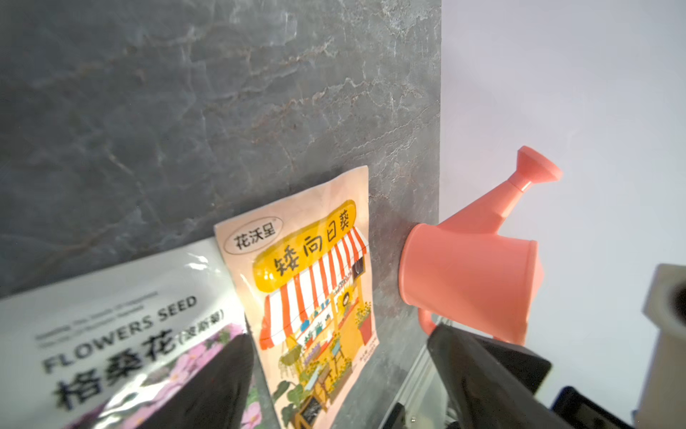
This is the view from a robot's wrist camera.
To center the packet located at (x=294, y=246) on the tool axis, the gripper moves 3 cm to the left and 1 cm up.
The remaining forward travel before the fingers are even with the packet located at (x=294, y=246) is 5 cm.
